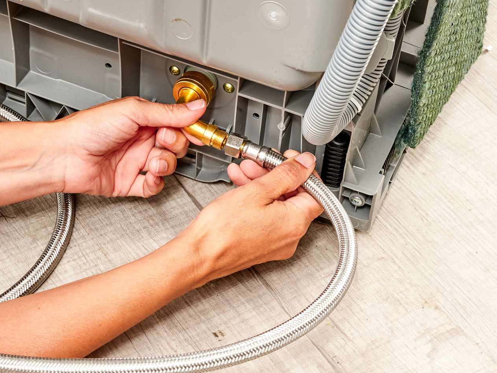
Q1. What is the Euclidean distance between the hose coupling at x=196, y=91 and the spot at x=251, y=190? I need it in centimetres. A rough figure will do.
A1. Going straight from the hose coupling at x=196, y=91 to the spot at x=251, y=190 covers 10 centimeters.

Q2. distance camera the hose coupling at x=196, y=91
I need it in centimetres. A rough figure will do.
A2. In this image, the depth of the hose coupling at x=196, y=91 is roughly 77 centimeters.

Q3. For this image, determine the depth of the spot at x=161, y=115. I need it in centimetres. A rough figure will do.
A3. The spot at x=161, y=115 appears at a camera distance of 76 centimeters.

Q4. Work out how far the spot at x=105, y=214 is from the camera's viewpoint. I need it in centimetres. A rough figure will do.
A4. The camera's distance to the spot at x=105, y=214 comes out to 82 centimeters.

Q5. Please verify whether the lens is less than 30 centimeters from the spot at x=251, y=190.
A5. Nope.

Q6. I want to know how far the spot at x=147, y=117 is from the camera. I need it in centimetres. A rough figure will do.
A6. The distance from the camera to the spot at x=147, y=117 is 76 centimeters.

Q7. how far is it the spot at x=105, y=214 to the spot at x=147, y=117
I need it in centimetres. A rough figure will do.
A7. Measured point to point, the spot at x=105, y=214 and the spot at x=147, y=117 are 11 centimeters apart.

